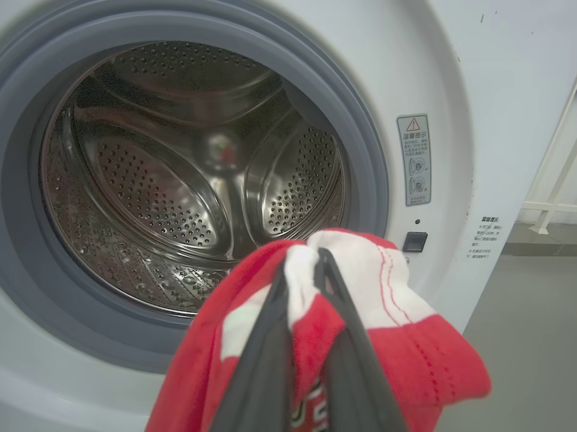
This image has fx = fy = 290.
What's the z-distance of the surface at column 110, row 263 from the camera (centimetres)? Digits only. 52.6
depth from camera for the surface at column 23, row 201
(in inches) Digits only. 10.0
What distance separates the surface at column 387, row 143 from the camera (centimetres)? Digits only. 24.4
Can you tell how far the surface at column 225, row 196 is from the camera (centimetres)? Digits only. 61.9
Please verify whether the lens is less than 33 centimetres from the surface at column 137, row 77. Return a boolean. False
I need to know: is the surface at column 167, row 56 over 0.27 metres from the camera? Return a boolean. True
